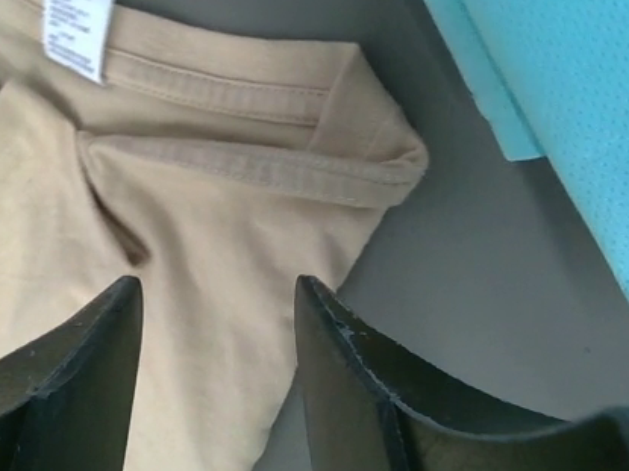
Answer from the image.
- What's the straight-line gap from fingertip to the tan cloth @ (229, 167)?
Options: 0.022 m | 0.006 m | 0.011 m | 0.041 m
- 0.041 m
